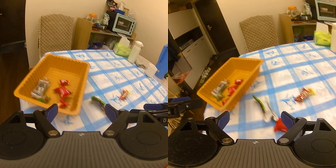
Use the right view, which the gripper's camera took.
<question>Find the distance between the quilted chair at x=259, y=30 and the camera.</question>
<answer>I'd estimate 106.1 centimeters.</answer>
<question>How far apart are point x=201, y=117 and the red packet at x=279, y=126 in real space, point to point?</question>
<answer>~152.6 centimeters</answer>
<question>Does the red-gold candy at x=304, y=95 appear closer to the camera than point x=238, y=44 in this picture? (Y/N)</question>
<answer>Y</answer>
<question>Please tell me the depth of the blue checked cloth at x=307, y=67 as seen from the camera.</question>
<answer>Maybe 38.7 centimeters.</answer>
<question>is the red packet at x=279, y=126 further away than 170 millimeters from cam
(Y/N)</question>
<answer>Y</answer>
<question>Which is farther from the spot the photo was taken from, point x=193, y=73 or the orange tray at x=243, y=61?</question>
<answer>It's point x=193, y=73.</answer>
